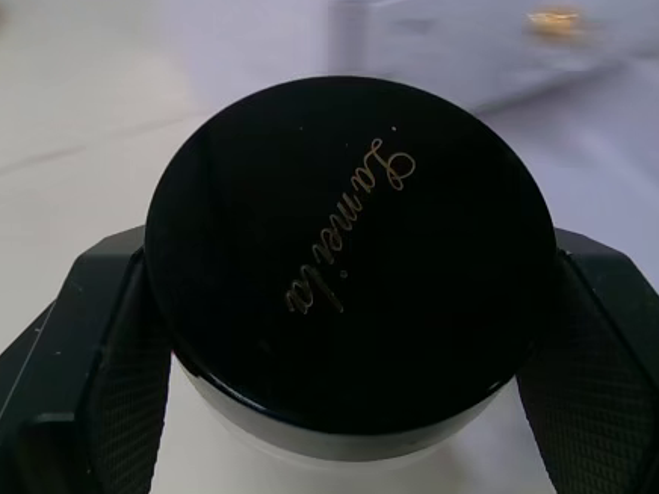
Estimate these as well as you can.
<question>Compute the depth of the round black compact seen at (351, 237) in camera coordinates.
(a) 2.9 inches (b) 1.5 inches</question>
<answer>a</answer>
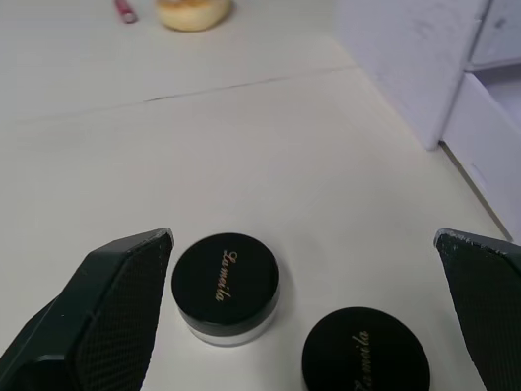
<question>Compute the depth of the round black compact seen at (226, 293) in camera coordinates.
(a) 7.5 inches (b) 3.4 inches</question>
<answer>a</answer>
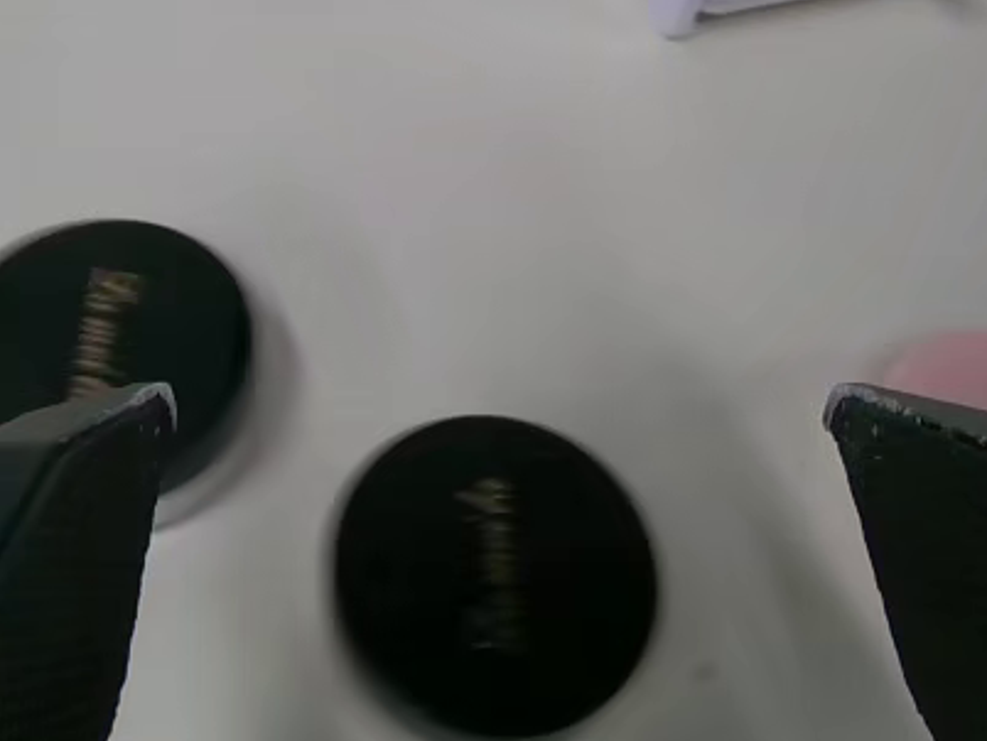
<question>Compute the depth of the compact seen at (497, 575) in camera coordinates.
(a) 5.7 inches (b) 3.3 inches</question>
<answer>a</answer>
